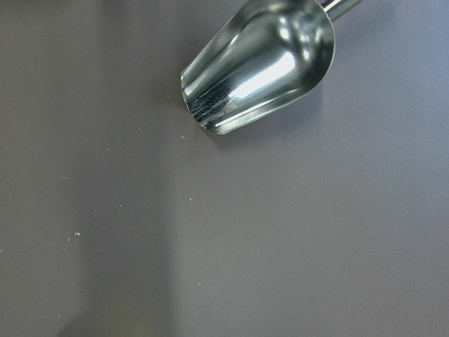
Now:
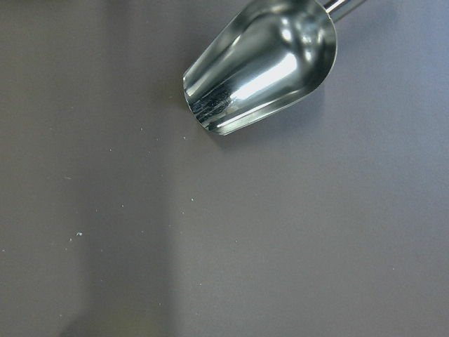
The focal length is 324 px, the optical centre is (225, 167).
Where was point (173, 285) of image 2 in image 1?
[172, 285]
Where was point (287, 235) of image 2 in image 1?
[286, 234]
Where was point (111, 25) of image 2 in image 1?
[109, 24]
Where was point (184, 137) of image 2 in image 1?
[182, 137]
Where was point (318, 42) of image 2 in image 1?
[316, 41]
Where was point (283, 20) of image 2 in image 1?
[281, 19]
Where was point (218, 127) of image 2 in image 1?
[216, 126]
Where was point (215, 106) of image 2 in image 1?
[213, 105]
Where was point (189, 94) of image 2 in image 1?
[187, 93]
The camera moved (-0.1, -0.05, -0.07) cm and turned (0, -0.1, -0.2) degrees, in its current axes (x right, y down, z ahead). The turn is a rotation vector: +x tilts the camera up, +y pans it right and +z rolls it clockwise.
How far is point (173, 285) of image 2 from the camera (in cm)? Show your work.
Same point in image 1: (172, 285)
Lens distortion: small
Without the rotation = (172, 285) rotated by (0, 0.1, 0.2) degrees = (172, 285)
Disparity in x = 172 − 173 = -1 px, too small to triangulate
Depth by eye ≈ 33.3 cm
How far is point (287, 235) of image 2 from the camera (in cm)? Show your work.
Same point in image 1: (286, 234)
Lens distortion: small
Without the rotation = (286, 234) rotated by (0, 0.1, 0.2) degrees = (286, 234)
Disparity in x = 286 − 287 = -1 px, too small to triangulate
Depth by eye ≈ 33.3 cm
